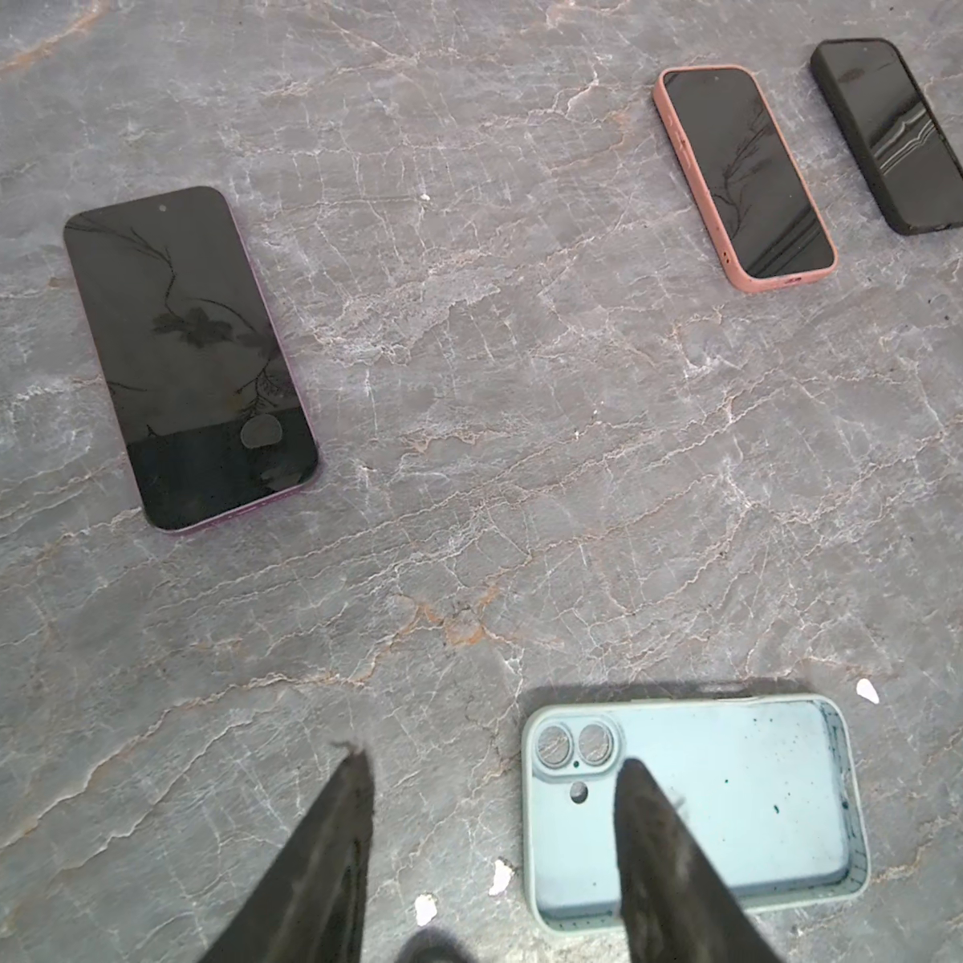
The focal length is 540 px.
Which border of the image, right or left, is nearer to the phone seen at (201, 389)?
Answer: Left.
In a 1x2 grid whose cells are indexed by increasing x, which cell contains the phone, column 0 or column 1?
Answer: Column 0.
